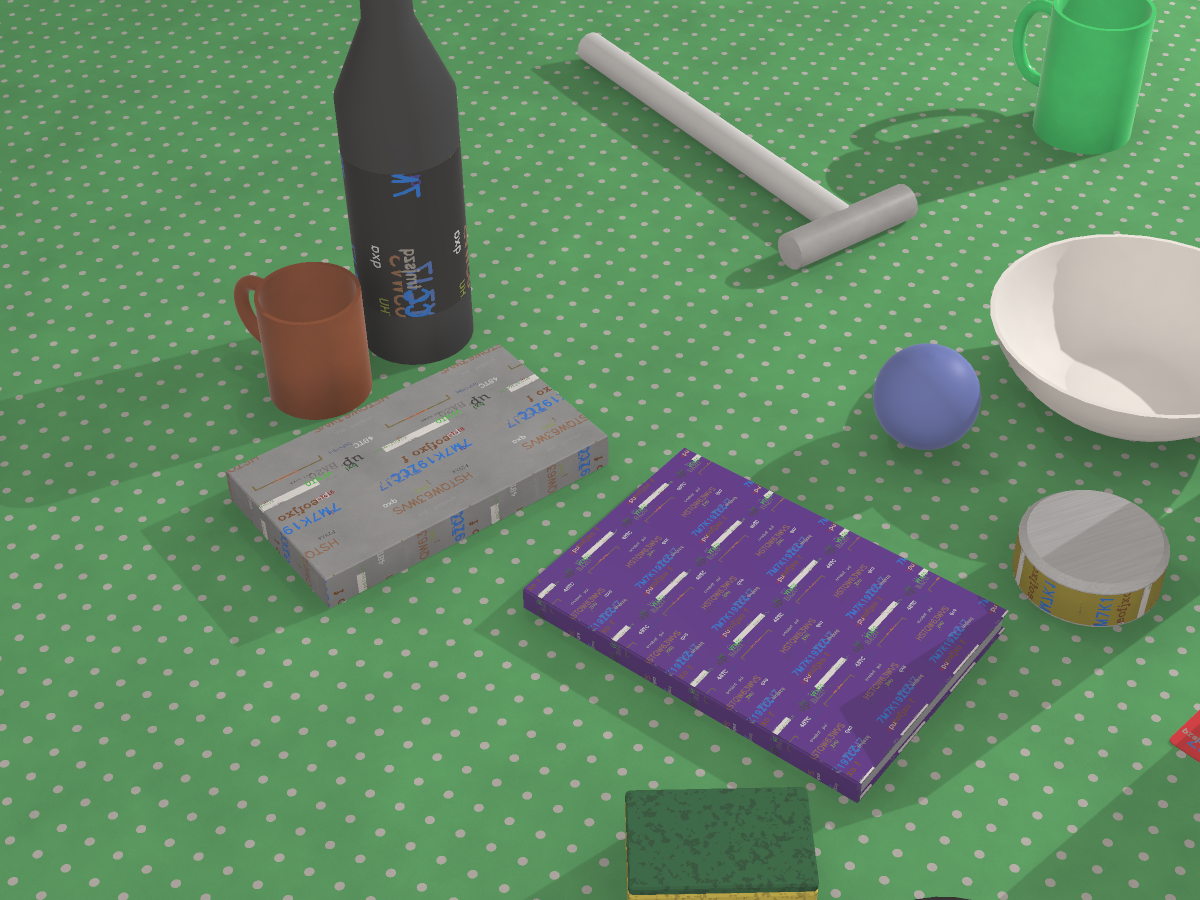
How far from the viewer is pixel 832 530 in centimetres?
106.3

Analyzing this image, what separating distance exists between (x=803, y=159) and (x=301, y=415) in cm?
46.5

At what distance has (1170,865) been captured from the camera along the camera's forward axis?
90.2 cm

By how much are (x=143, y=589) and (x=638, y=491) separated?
11.74 inches

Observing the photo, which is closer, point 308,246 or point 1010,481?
point 1010,481

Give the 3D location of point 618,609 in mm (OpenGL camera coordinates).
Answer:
(10, -90, -1017)

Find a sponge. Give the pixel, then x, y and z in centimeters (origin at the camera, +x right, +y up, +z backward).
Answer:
[720,844], at (5.8, -19.1, -87.0)

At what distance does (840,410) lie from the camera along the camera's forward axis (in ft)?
3.84

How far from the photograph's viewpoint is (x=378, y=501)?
1.07 m

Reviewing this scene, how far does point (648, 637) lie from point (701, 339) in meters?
0.29

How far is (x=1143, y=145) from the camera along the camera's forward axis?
4.611 feet

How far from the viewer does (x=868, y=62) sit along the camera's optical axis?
1.51 m

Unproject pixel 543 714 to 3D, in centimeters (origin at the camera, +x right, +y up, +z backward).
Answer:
(-3.1, -14.4, -98.0)

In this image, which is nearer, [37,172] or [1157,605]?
[1157,605]

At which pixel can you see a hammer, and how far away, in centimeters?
[758, 163], 135.2 centimeters

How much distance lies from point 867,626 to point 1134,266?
1.221 feet

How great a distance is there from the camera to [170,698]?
0.99 meters

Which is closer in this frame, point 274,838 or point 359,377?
point 274,838

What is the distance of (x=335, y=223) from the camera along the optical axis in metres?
1.34
